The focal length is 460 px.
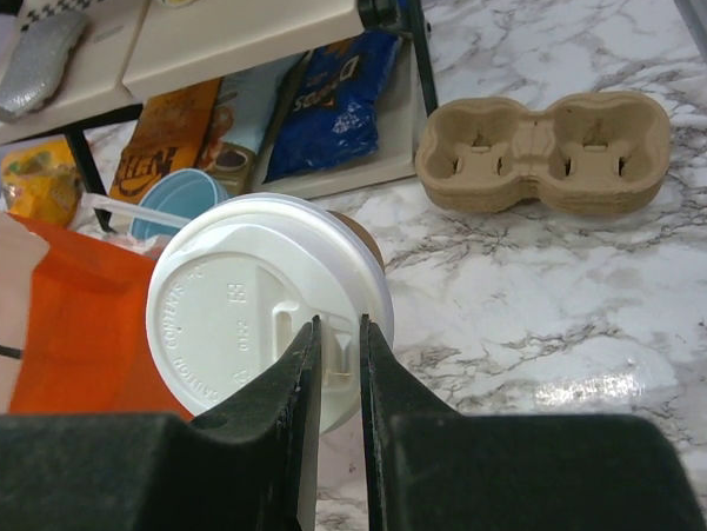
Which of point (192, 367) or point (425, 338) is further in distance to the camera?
point (425, 338)

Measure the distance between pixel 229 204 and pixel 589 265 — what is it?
38.9 cm

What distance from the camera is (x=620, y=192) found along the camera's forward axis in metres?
0.373

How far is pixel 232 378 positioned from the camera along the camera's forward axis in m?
0.160

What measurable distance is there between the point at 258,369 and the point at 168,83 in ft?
1.173

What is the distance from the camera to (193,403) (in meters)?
0.164

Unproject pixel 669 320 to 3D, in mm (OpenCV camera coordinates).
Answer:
(276, 48, 393)

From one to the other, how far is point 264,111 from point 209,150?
0.091 meters

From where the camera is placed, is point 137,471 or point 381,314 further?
point 381,314

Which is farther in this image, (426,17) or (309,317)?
(426,17)

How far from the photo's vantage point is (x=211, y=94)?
65.3cm

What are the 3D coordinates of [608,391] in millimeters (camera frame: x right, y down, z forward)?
(220, 109, 390)

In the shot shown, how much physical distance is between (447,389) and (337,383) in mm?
319

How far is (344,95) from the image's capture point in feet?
1.630

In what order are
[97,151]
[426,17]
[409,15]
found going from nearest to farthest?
[409,15]
[426,17]
[97,151]

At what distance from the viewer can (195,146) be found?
0.620 m

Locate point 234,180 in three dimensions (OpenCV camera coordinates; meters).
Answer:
(-0.145, -0.104, 0.569)

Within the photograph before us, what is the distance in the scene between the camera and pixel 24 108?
0.448 metres

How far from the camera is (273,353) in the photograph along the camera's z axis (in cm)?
15.4

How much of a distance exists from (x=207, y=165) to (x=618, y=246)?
48.6cm

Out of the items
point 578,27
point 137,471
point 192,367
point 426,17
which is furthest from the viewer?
point 426,17

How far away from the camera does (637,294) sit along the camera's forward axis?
1.347ft

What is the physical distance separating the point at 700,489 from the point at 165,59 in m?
0.566
